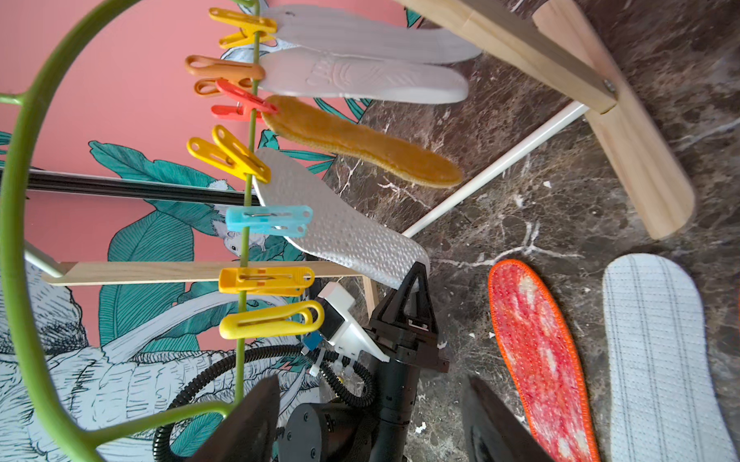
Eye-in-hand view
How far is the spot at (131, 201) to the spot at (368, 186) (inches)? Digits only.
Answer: 27.6
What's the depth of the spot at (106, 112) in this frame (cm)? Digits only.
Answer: 56.5
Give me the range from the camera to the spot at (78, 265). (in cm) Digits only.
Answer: 35.1
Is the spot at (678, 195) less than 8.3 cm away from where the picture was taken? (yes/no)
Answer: No
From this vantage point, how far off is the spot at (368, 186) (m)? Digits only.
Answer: 0.581
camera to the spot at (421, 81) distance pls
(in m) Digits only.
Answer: 0.212
